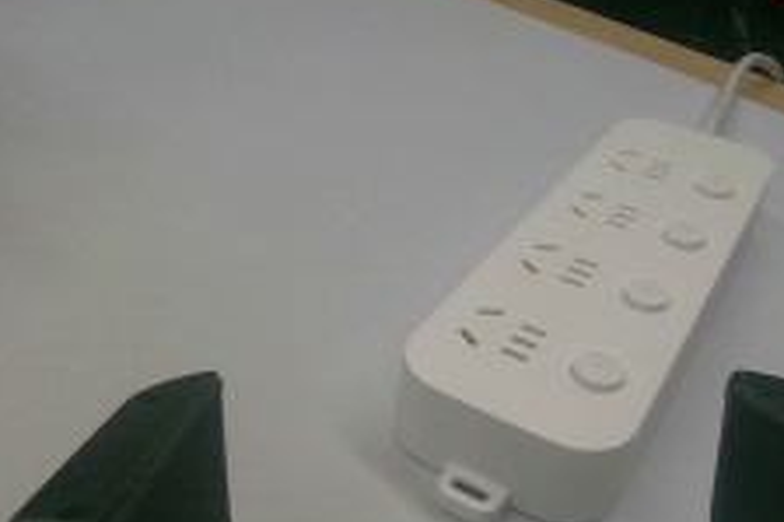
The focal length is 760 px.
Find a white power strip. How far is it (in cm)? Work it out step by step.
Position in the image: (544, 352)
Edge pixels: (472, 271), (672, 364)
Size in the image = sqrt((672 - 472)^2 + (364 - 271)^2) = 221 px
Real size: about 6.5 cm
Distance = focal length * real size / size in the image = 760 * 6.5 / 221 = 22.4 cm
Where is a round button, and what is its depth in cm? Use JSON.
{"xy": [600, 376], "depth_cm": 20.2}
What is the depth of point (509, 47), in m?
0.473
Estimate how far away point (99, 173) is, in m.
0.331
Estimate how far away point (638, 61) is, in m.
0.468
